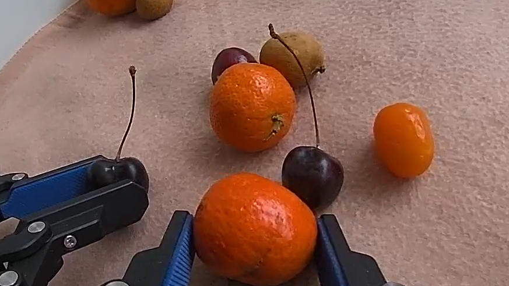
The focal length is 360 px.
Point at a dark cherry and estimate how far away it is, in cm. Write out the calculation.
Location: (313, 175)
Endpoints: (288, 153), (337, 195)
Span in pixels = √((337 - 288)² + (195 - 153)²) = 65 px
Physical span ≈ 2.4 cm
Distance = focal length × physical span / span in pixels = 360 × 2.4 / 65 = 13.3 cm
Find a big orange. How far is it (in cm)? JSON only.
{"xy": [255, 233], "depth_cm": 9.8}
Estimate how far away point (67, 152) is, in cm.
18.8
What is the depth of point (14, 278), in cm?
8.0
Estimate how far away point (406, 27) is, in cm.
17.0
